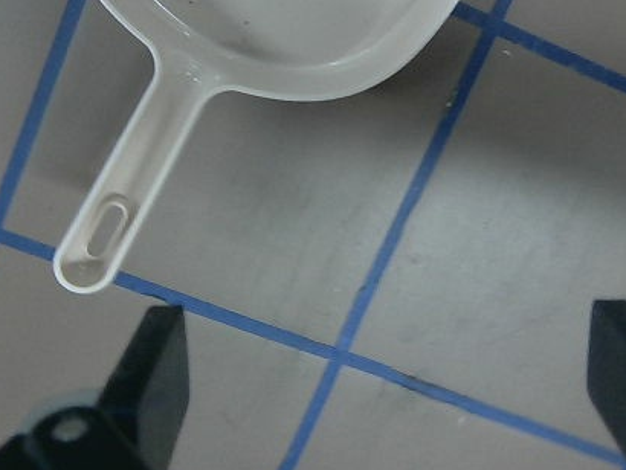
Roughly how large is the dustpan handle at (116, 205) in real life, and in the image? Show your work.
Physical size ≈ 12.8 cm
Endpoints: (72, 288), (192, 65)
Size in pixels = sqrt((192 - 72)^2 + (288 - 65)^2) = 253 px
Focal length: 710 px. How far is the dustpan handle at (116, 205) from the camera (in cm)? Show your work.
Distance from the camera = focal length * physical size / size in pixels = 710 * 12.8 / 253 = 35.9 cm
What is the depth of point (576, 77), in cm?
45.7
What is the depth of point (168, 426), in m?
0.13
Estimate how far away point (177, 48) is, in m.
0.39
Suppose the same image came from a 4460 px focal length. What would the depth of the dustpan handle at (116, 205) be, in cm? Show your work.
Distance from the camera = focal length * physical size / size in pixels = 4460 * 12.8 / 253 = 225.6 cm
